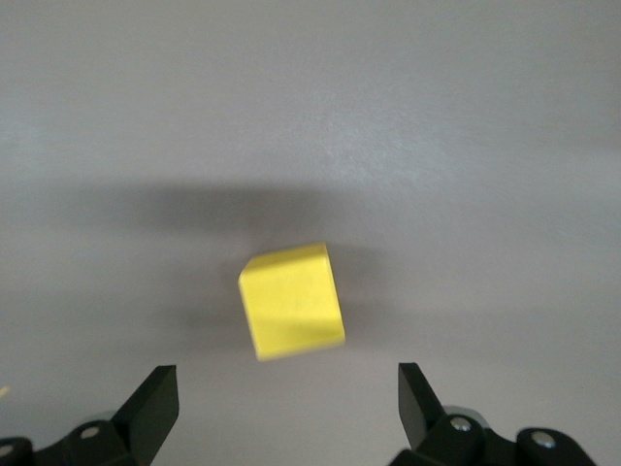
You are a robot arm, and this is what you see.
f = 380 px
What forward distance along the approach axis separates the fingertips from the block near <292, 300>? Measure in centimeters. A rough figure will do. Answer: 3
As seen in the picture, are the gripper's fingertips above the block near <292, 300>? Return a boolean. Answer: False
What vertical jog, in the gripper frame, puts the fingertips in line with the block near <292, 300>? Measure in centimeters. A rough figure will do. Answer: 2 up
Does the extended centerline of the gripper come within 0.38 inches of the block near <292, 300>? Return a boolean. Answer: False
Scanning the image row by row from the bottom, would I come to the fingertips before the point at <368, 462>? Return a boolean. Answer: False
